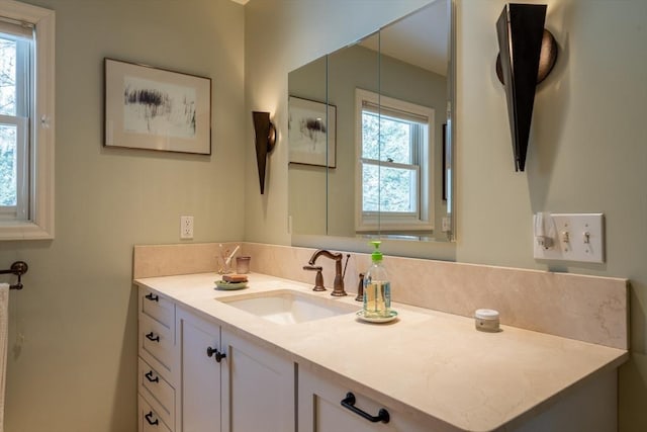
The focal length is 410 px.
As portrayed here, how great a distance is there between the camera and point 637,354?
37.4 inches

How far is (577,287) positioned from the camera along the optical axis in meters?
1.02

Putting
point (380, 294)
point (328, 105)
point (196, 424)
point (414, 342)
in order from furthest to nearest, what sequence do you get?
1. point (328, 105)
2. point (196, 424)
3. point (380, 294)
4. point (414, 342)

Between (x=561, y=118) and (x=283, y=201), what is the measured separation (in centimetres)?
134

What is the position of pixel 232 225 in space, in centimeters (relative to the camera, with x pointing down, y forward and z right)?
(5, 235, -52)

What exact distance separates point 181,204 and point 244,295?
761 millimetres

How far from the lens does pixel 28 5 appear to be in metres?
1.75

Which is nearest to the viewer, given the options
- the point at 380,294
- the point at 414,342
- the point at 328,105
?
the point at 414,342

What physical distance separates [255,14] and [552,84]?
5.81 feet

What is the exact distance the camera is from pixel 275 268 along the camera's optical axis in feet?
6.93

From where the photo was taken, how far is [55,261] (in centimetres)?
181

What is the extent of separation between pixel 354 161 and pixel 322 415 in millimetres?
1057

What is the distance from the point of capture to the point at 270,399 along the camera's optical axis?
105 centimetres

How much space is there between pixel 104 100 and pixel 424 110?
4.86 ft

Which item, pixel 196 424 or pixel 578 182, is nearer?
pixel 578 182

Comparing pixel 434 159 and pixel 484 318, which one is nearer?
pixel 484 318

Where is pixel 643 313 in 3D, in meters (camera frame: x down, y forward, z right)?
(0.22, 0.94, 0.73)

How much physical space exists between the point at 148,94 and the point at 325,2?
0.97 m

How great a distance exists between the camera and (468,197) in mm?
1291

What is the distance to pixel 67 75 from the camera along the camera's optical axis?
1843 mm

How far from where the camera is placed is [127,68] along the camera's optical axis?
1.99 metres

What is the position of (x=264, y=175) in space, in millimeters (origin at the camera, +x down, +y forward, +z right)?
(-219, 2225, -320)
